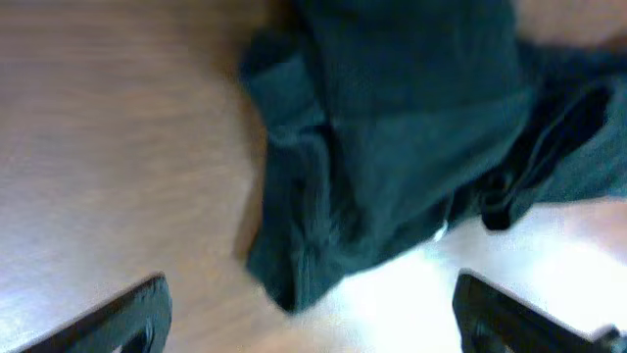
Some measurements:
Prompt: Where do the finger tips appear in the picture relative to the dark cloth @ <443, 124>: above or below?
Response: below

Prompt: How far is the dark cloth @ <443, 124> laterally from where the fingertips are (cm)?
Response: right by 6

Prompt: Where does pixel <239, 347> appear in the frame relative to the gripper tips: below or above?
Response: below

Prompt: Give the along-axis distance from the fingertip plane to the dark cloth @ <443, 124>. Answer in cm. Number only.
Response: 6

